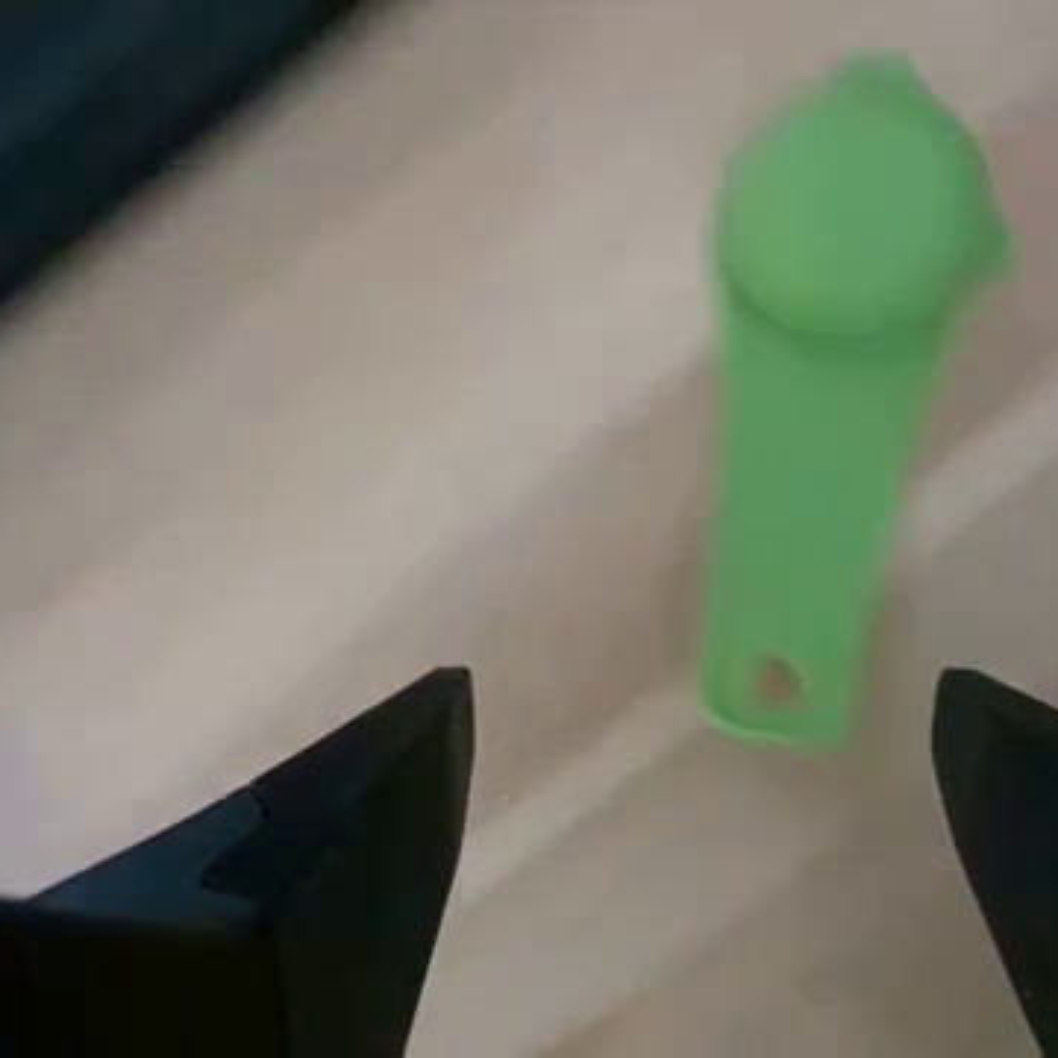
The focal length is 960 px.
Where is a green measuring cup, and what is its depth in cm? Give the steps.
Position in the image: (859, 233)
Edge pixels: (845, 740), (865, 58)
Size in the image = √((865 − 845)² + (740 − 58)²) = 682 px
Physical size ≈ 14.0 cm
Depth = focal length × physical size / size in the image = 960 × 14.0 / 682 = 19.7 cm
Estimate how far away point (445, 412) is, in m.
0.203
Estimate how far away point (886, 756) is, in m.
0.192
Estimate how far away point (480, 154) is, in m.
0.202
